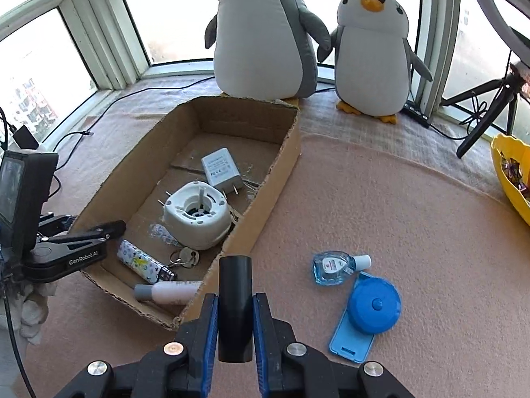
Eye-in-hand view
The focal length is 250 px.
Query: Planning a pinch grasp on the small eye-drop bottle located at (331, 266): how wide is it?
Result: Something like 2.8cm.
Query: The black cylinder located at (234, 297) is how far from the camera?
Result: About 11.3cm from the camera.
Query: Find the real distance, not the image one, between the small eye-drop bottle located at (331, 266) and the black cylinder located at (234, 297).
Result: Somewhere around 12.6cm.
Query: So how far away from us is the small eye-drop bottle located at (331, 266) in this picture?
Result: 20.7cm or so.
